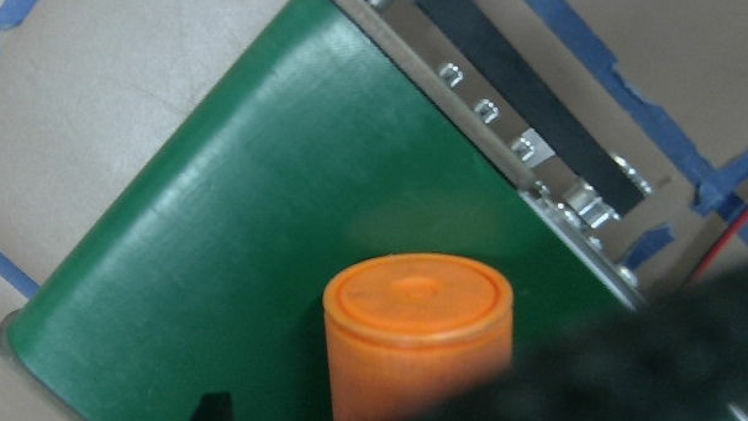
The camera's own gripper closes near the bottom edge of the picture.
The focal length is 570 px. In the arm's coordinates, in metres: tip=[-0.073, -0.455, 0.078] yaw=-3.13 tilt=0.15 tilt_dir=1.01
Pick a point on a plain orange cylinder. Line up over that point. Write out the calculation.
Plain orange cylinder: pixel (417, 321)
Spot straight below the gripper: (400, 402)
Gap right in the picture ≈ 0.004 m
Gap up in the picture ≈ 0.034 m
Picture right, in the arm's axes = (cos(yaw), sin(yaw)) = (cos(-3.13), sin(-3.13)) = (-1.000, -0.012)
Picture up, in the arm's axes = (-sin(yaw), cos(yaw)) = (0.012, -1.000)
Move = gap right * picture right + gap up * picture up = 0.004 * (-1.000, -0.012) + 0.034 * (0.012, -1.000) = (-0.004, -0.034) m
Target = tip + move = (-0.073, -0.455) + (-0.004, -0.034) = (-0.077, -0.489) m
Length of the move = sqrt((-0.004)^2 + (-0.034)^2) = 0.034 m
Already lined up (within 0.02 m)? 0.034 >= 0.02, so no
